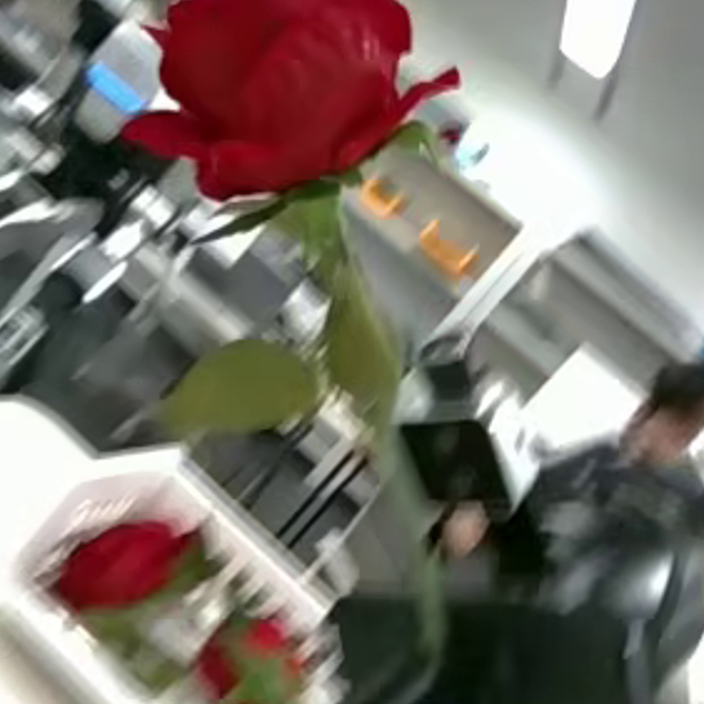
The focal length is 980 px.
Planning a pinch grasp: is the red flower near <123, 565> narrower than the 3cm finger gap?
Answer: nope
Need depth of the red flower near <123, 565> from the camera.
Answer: around 74.8cm
